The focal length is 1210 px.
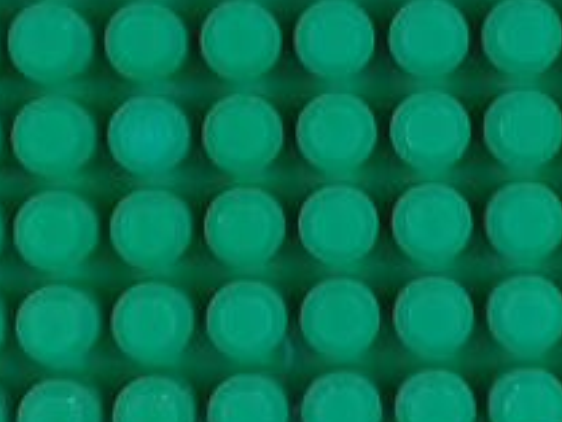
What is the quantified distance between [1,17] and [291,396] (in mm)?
163

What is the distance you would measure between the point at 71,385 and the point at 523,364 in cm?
15.4

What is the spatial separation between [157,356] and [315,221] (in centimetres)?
7.0

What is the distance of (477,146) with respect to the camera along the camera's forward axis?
412mm

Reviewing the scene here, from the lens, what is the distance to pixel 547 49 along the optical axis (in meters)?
0.396

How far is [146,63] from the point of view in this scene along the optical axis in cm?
40.7

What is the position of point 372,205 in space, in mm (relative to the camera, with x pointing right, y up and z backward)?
(31, 2, -408)

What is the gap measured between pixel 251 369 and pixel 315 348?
0.083 ft

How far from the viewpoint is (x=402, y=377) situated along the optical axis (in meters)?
0.421

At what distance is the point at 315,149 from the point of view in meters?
0.405

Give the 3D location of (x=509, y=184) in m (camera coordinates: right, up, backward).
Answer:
(0.078, 0.009, -0.409)

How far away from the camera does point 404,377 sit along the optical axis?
16.58 inches

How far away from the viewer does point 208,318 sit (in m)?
0.416

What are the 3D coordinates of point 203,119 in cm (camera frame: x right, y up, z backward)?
(-2.7, 3.1, -41.8)

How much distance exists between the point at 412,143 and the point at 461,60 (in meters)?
0.035

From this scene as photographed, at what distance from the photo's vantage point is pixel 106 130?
42.1 centimetres

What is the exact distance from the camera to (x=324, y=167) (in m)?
0.408

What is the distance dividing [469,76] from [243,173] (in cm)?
8.4
